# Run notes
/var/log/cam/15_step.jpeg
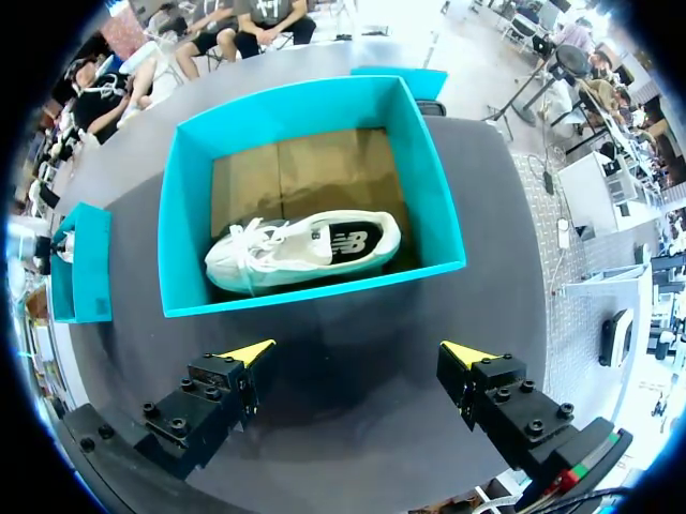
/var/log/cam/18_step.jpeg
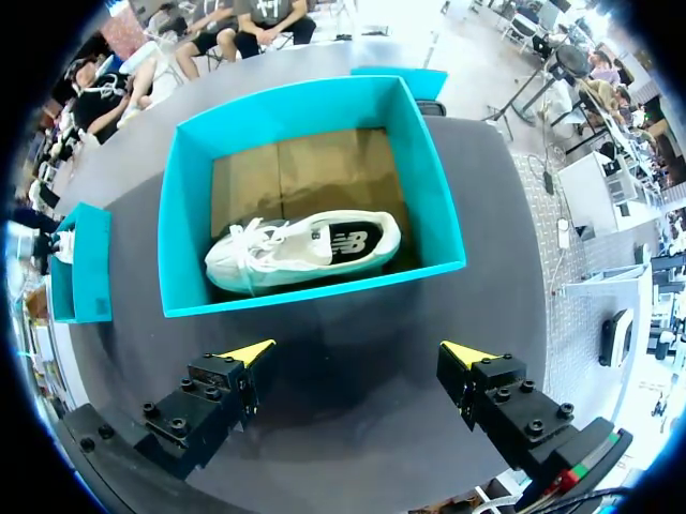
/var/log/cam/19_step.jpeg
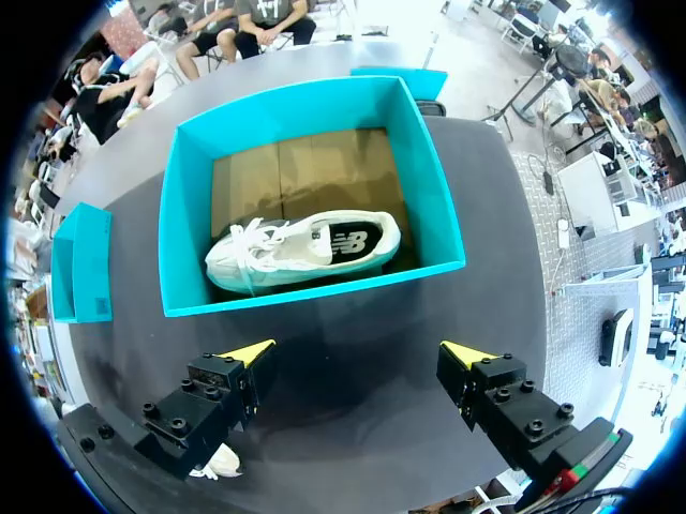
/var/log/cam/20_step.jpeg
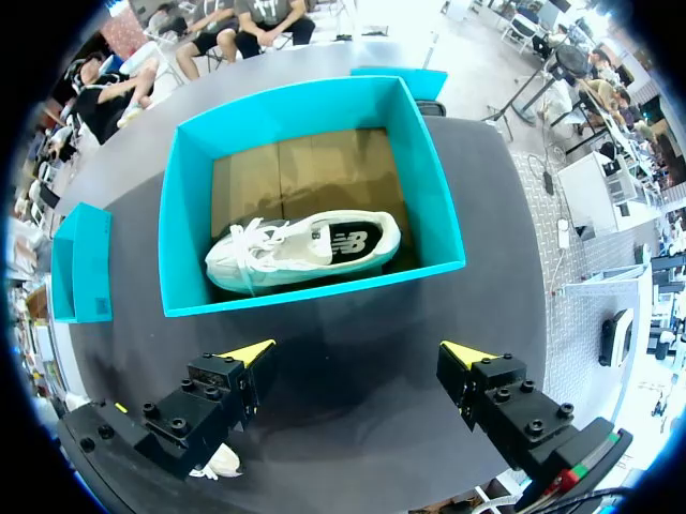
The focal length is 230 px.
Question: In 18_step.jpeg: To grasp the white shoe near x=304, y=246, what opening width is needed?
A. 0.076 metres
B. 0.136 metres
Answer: A. 0.076 metres

